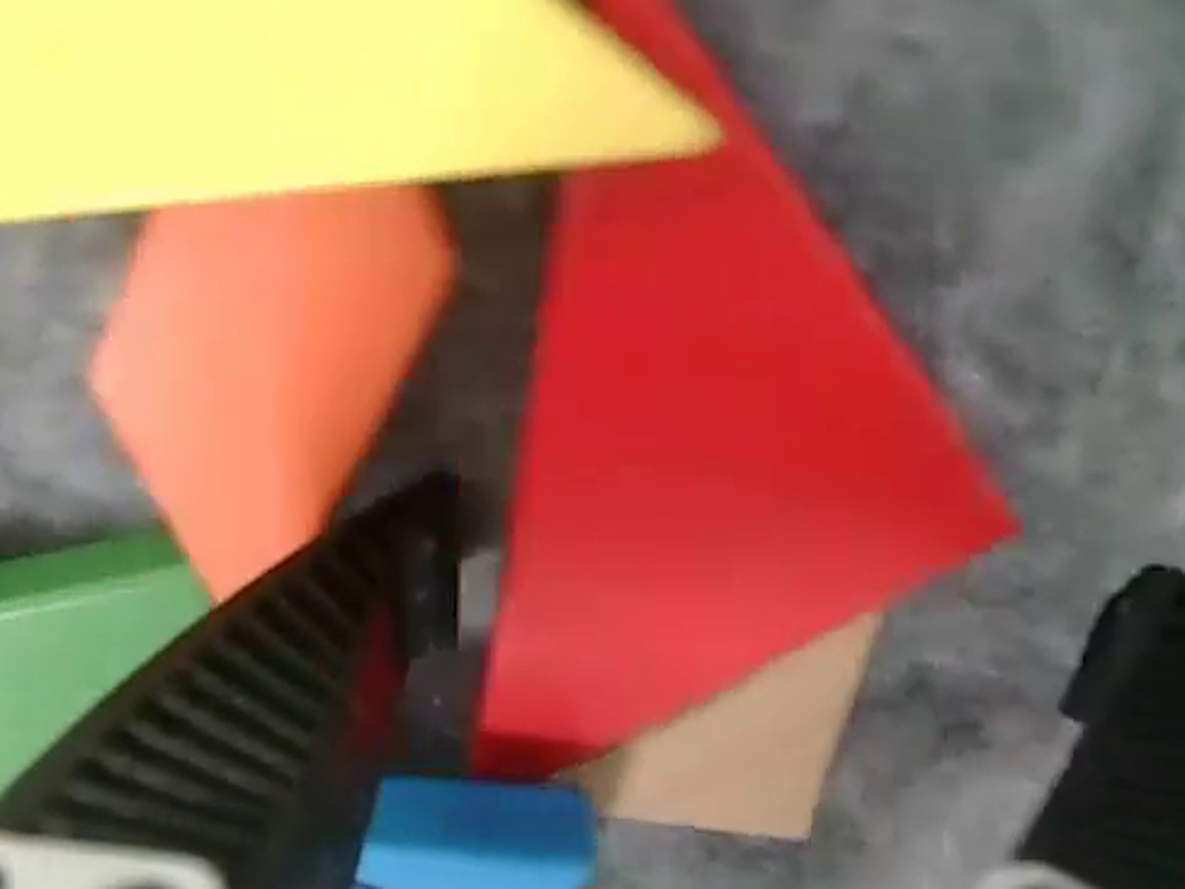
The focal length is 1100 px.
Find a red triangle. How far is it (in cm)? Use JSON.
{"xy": [746, 474], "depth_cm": 10.4}
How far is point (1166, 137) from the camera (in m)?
0.096
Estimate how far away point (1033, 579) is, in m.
0.116
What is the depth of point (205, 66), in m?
0.076
